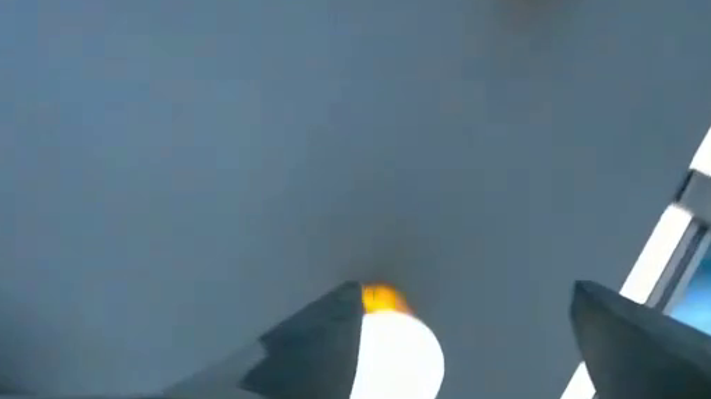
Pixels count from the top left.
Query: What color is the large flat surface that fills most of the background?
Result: Bluish grey
Query: Are the gripper fingertips closer than 4 cm to the white-capped amber bottle at (x=390, y=369)? Answer yes or no.
Result: No.
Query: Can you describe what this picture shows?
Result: A blurry view past two dark gripper fingers shows a rounded white and orange object near one finger, with a white-edged item partly visible at the right, against a plain flat surface.
